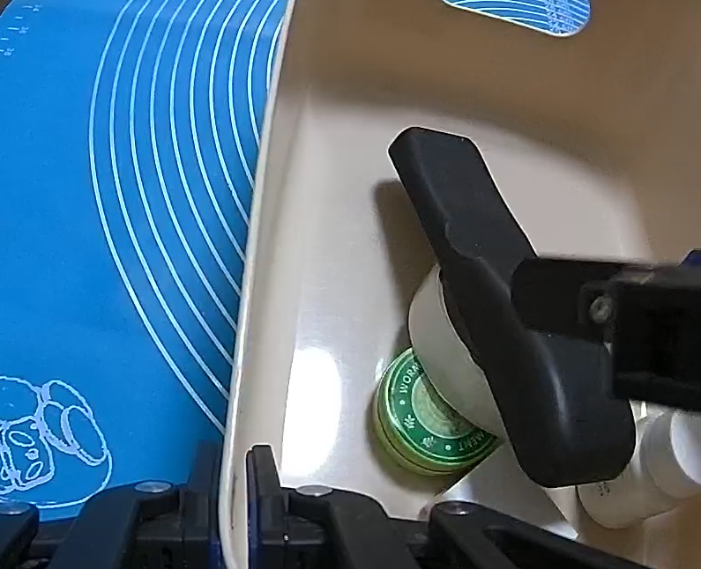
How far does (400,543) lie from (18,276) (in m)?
0.22

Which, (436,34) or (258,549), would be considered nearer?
(258,549)

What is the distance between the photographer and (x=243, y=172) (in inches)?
11.70

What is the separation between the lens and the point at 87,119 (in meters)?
0.29

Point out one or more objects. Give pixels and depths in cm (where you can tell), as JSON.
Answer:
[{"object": "white tape roll", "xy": [444, 334], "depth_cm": 23.3}, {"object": "blue mat", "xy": [61, 254], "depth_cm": 25.4}, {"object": "beige basket", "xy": [290, 96]}, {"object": "green tin", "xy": [422, 431], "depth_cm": 22.9}, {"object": "white bottle", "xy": [678, 466], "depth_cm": 19.9}]

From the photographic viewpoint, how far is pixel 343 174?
30.4 cm

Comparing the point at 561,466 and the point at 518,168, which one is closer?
the point at 561,466

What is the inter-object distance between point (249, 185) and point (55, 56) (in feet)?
0.45

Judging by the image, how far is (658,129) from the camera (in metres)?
0.31

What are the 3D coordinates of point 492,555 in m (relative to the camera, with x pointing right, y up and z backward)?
(0.019, -0.034, -0.078)

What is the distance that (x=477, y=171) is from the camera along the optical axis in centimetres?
27.9

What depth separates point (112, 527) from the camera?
82 mm

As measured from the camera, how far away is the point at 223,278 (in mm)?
266

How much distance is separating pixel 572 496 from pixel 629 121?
0.659ft

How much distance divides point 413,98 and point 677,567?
0.26 m

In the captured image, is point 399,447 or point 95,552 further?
point 399,447

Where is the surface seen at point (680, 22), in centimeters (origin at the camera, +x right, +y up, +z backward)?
(16.8, 12.8, -27.9)

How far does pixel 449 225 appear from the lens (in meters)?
0.25
